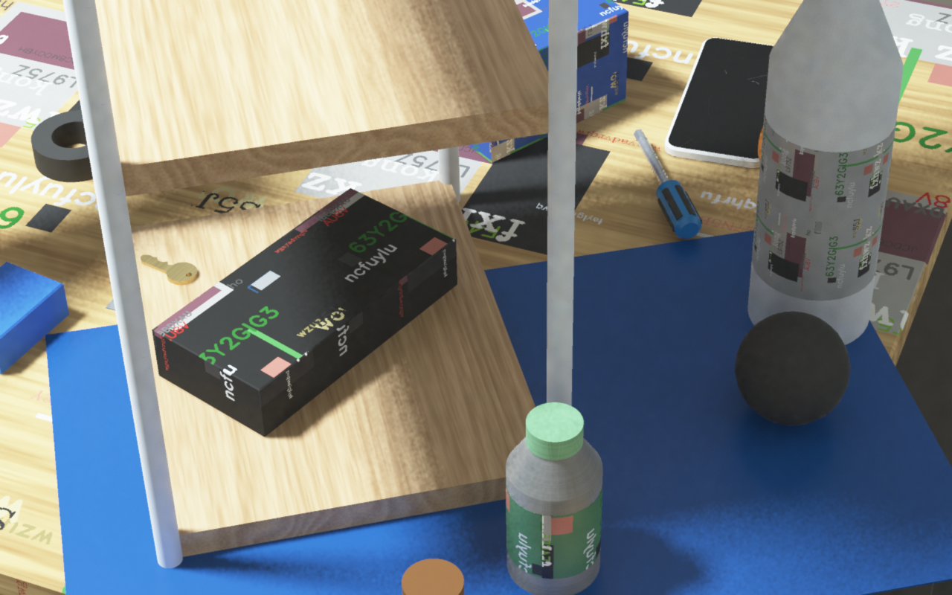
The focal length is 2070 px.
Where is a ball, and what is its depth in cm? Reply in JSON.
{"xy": [792, 368], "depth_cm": 117.8}
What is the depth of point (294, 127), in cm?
100.1
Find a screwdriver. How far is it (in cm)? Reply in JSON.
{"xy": [671, 195], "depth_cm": 136.6}
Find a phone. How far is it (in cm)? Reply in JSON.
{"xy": [723, 105], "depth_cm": 146.7}
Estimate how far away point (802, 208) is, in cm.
120.8
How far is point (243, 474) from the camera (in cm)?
117.4
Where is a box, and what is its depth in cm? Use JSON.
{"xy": [305, 310], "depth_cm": 122.6}
